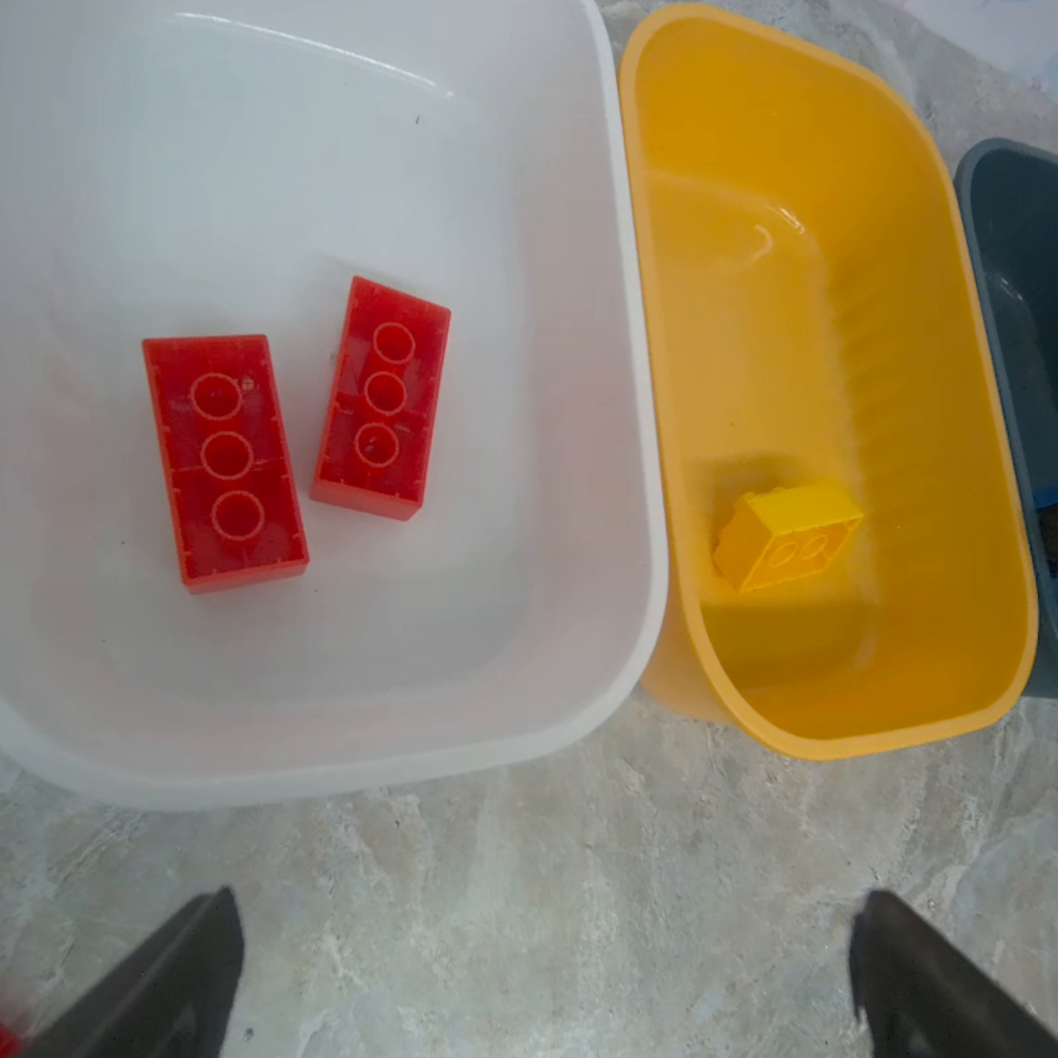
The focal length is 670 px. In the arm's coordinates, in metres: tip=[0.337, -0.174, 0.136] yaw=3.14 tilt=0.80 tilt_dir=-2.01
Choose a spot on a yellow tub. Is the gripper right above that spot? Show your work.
Yellow tub: pixel (793, 198)
Going straight down, the gripper lands at: (376, 823)
Offset right in the image: about 0.176 m
Offset up in the image: about 0.251 m
Image right, in the arm's axes = (cos(yaw), sin(yaw)) = (cos(3.14), sin(3.14)) = (-1.000, 0.002)
Image up, in the arm's axes = (-sin(yaw), cos(yaw)) = (-0.002, -1.000)
Move = offset right * image right + offset up * image up = 0.176 * (-1.000, 0.002) + 0.251 * (-0.002, -1.000) = (-0.177, -0.251) m
Goal = tip + move = (0.337, -0.174) + (-0.177, -0.251) = (0.160, -0.425) m
Distance to move = sqrt((-0.177)^2 + (-0.251)^2) = 0.307 m
Lined up (within 0.02 m)? 0.307 >= 0.02, so no
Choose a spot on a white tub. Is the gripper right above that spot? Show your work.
White tub: pixel (279, 146)
Going straight down, the gripper lands at: (376, 823)
Offset right in the image: about -0.045 m
Offset up in the image: about 0.207 m
Image right, in the arm's axes = (cos(yaw), sin(yaw)) = (cos(3.14), sin(3.14)) = (-1.000, 0.002)
Image up, in the arm's axes = (-sin(yaw), cos(yaw)) = (-0.002, -1.000)
Move = offset right * image right + offset up * image up = -0.045 * (-1.000, 0.002) + 0.207 * (-0.002, -1.000) = (0.045, -0.207) m
Goal = tip + move = (0.337, -0.174) + (0.045, -0.207) = (0.382, -0.381) m
Distance to move = sqrt(0.045^2 + (-0.207)^2) = 0.212 m
Lined up (within 0.02 m)? 0.212 >= 0.02, so no
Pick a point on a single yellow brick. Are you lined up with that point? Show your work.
Single yellow brick: pixel (793, 536)
Going straight down, the gripper lands at: (376, 823)
Offset right in the image: about 0.141 m
Offset up in the image: about 0.089 m
Image right, in the arm's axes = (cos(yaw), sin(yaw)) = (cos(3.14), sin(3.14)) = (-1.000, 0.002)
Image up, in the arm's axes = (-sin(yaw), cos(yaw)) = (-0.002, -1.000)
Move = offset right * image right + offset up * image up = 0.141 * (-1.000, 0.002) + 0.089 * (-0.002, -1.000) = (-0.141, -0.089) m
Goal = tip + move = (0.337, -0.174) + (-0.141, -0.089) = (0.196, -0.263) m
Distance to move = sqrt((-0.141)^2 + (-0.089)^2) = 0.167 m
Lined up (within 0.02 m)? 0.167 >= 0.02, so no
